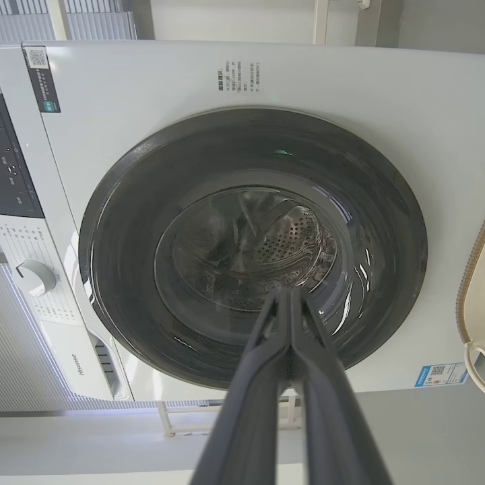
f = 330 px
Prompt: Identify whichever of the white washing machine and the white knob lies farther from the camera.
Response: The white knob

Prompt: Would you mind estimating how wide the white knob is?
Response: 4.9 centimetres

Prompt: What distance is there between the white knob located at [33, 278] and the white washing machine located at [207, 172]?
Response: 29.1 centimetres

